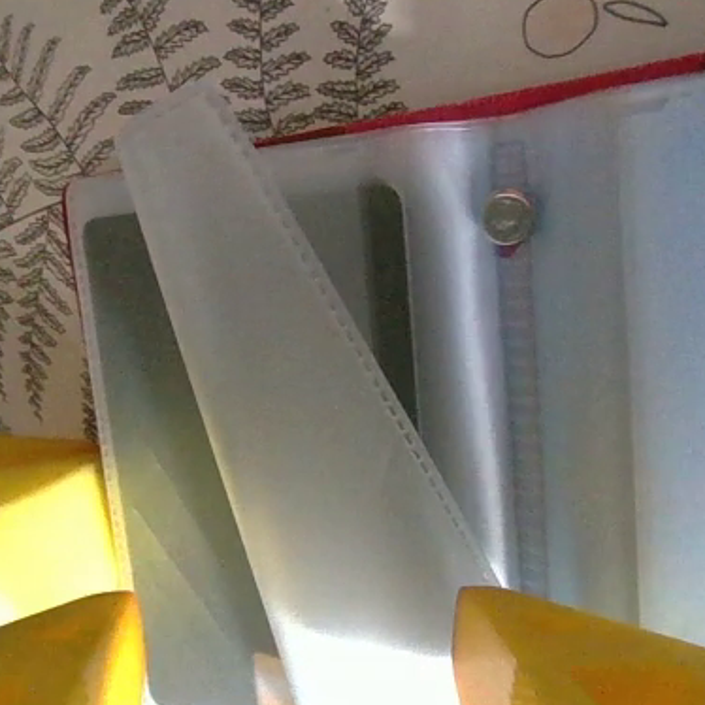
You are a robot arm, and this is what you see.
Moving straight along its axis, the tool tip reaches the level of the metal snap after 20 mm.
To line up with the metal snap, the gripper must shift right.
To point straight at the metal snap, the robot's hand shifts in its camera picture up.
